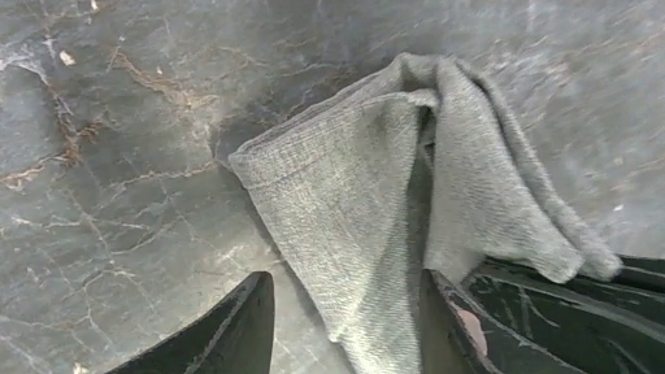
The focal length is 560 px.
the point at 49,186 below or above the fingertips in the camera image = Above.
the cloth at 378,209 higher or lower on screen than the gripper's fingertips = Higher.
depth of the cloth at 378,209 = 174 mm.
